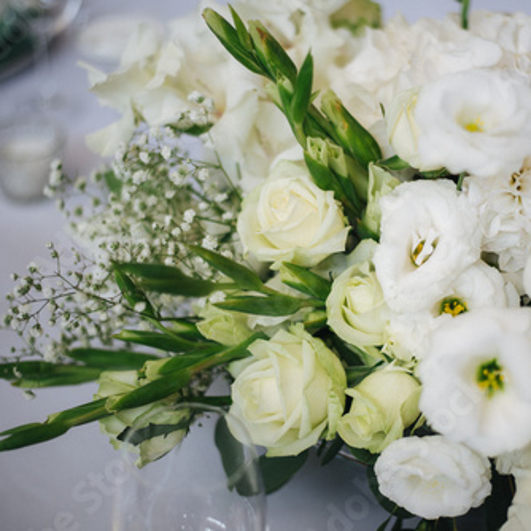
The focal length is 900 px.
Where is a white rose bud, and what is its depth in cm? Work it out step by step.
Position in the image: (288, 393)
Edges: (267, 453), (309, 334)
Size in the image = √((309 - 267)² + (453 - 334)²) = 126 px
Physical size ≈ 5.9 cm
Distance from the camera = focal length · physical size / size in the image = 900 · 5.9 / 126 = 42.1 cm
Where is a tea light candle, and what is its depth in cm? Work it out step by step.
Position in the image: (24, 155)
Edges: (15, 197), (34, 115)
Size in the image = √((34 - 15)² + (197 - 115)²) = 84 px
Physical size ≈ 6.7 cm
Distance from the camera = focal length · physical size / size in the image = 900 · 6.7 / 84 = 71.8 cm
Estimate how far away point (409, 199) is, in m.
0.39
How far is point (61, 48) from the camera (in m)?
0.85
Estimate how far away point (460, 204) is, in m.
0.39
